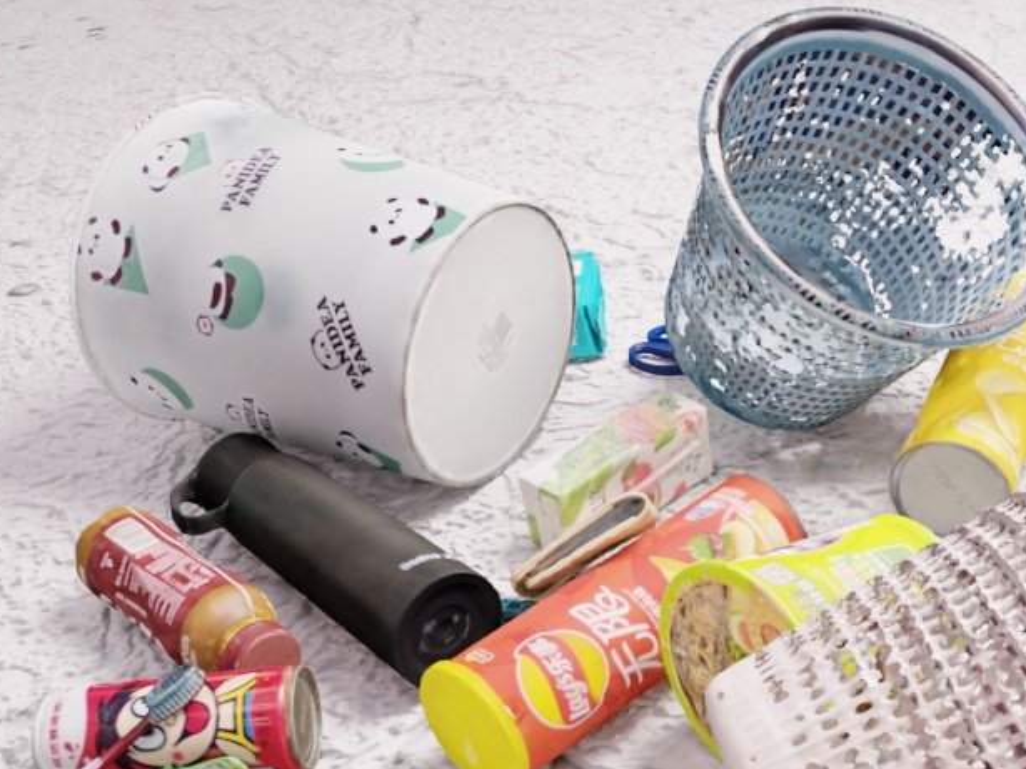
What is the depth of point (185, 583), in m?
0.826
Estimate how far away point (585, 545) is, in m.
0.811
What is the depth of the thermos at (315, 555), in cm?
87.2
